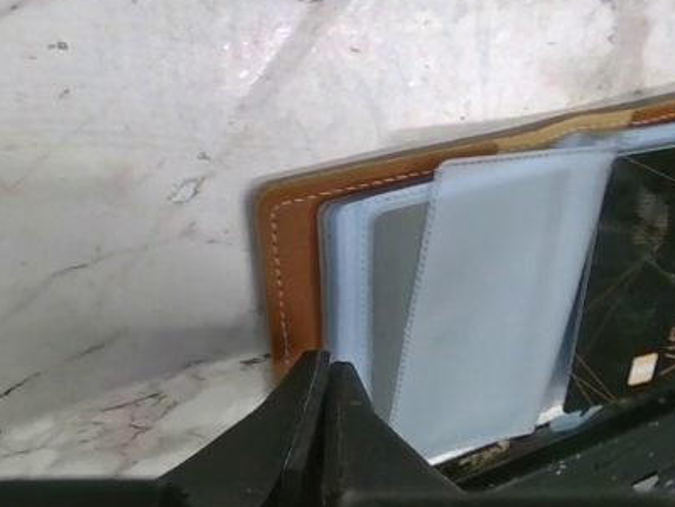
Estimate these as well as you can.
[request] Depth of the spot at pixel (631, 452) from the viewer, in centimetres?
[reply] 28.8
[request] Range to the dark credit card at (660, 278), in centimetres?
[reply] 19.1
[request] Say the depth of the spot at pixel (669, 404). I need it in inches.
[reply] 11.4
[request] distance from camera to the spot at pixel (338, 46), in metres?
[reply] 0.130
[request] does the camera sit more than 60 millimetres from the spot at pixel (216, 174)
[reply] yes
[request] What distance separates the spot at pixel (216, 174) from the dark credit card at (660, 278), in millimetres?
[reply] 135
